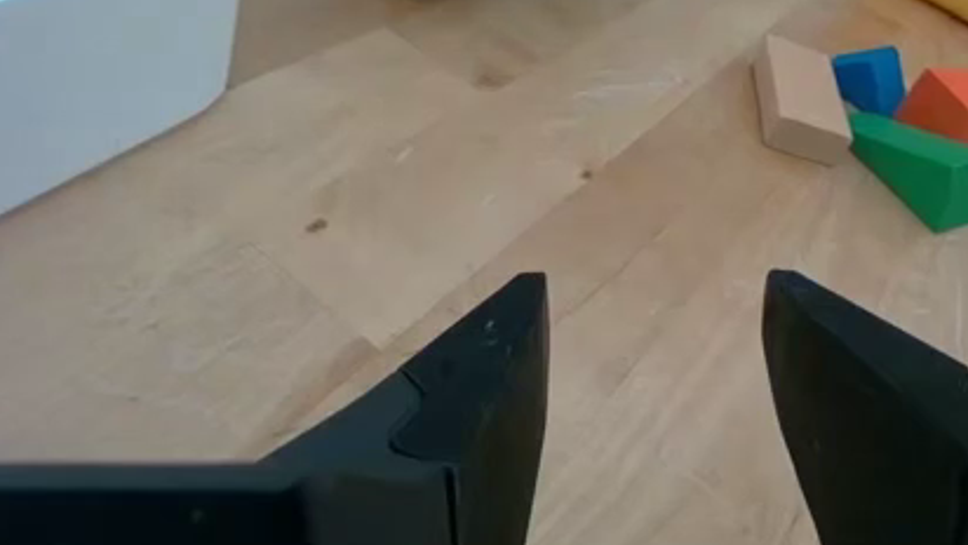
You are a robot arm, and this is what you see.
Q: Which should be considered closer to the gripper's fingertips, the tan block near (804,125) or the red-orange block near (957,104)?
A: tan block
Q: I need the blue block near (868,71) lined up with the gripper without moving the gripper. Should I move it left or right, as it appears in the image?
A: left
